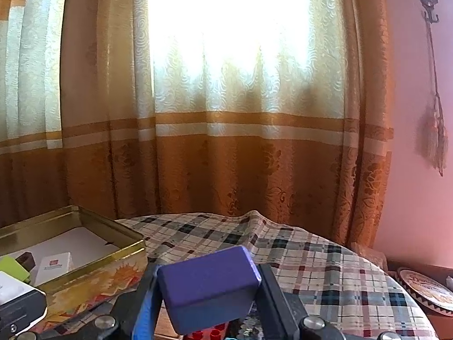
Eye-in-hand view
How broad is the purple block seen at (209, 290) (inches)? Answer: Around 1.4 in
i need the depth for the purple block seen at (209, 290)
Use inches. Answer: Around 3.8 in
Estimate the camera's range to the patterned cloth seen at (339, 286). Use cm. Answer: Around 27.5 cm
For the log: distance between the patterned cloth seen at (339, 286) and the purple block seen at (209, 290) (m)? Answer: Around 0.244 m
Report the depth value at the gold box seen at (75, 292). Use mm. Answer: Around 239 mm
